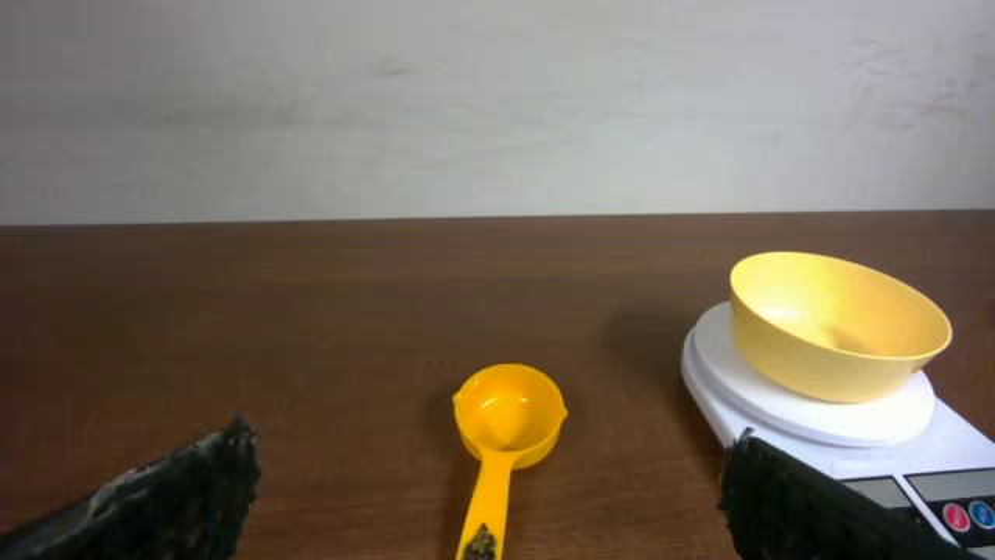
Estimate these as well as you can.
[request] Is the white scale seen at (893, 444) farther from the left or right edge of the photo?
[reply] left
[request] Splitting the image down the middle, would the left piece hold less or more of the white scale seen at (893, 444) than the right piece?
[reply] less
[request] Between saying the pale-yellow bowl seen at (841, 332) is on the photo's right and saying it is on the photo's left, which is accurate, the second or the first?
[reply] the first
